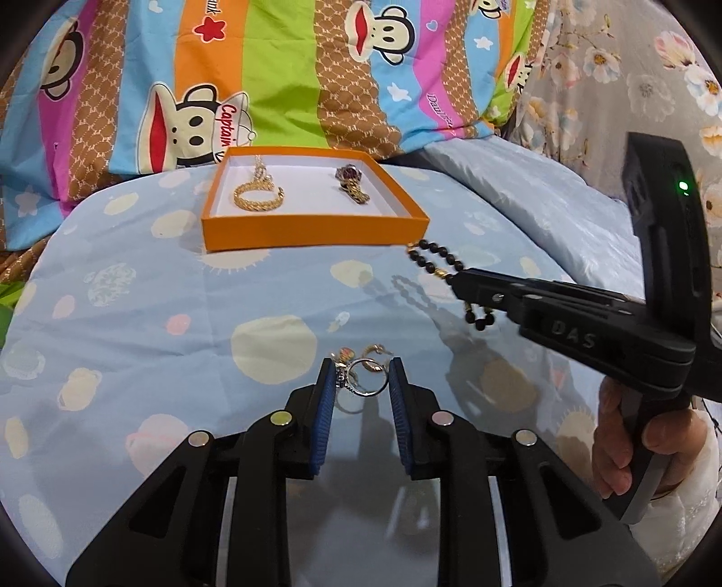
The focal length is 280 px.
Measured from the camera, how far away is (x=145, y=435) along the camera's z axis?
103 millimetres

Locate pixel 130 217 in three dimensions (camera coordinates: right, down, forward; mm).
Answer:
(-254, -84, 220)

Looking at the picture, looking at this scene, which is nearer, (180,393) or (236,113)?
(180,393)

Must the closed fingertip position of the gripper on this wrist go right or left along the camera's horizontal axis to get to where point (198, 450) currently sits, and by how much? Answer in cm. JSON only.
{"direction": "left", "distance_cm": 4.4}

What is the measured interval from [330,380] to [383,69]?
0.677 meters

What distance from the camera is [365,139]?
1.549 feet

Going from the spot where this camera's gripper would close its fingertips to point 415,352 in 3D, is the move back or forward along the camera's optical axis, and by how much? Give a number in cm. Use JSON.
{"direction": "forward", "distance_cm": 5.2}

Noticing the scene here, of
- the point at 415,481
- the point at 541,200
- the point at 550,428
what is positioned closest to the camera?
the point at 415,481

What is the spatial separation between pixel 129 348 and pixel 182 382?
5.1cm

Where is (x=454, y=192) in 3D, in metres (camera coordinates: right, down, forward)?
(0.156, -0.167, 0.421)

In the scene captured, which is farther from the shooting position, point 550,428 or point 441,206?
point 441,206

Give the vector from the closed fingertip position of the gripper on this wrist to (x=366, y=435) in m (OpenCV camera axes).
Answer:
(0.004, 0.042, 0.007)

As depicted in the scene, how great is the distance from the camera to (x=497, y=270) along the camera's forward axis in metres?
0.279

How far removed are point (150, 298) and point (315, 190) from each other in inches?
8.89

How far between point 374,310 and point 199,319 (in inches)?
4.90

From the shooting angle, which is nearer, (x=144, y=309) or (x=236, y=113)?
(x=144, y=309)

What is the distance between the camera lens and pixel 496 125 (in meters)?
0.853

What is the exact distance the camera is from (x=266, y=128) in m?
0.419

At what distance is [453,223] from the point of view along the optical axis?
0.332 metres

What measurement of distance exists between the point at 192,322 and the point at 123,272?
0.314 ft

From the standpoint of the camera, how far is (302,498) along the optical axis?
4.18 inches

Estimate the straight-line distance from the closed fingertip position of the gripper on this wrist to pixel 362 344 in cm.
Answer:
4.8

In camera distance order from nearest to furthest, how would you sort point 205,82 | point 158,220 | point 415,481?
point 415,481, point 158,220, point 205,82

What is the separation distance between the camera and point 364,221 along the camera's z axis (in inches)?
9.23

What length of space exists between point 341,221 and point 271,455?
0.196 metres

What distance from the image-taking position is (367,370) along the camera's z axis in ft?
0.545

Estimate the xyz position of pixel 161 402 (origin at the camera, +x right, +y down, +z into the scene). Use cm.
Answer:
(-11.3, 6.2, 12.0)
